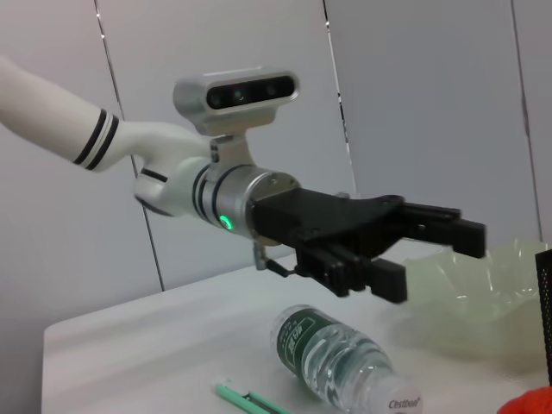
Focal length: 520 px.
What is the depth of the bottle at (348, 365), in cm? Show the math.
Actual size ~ 6.1 cm
Edge pixels: (317, 397), (372, 342)
Apparent size = sqrt((372 - 317)**2 + (397 - 342)**2) = 78 px
Depth = focal length * actual size / apparent size = 520 * 6.1 / 78 = 40.7 cm
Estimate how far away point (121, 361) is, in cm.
60.2
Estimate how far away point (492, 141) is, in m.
0.70
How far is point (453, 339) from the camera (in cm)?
48.4
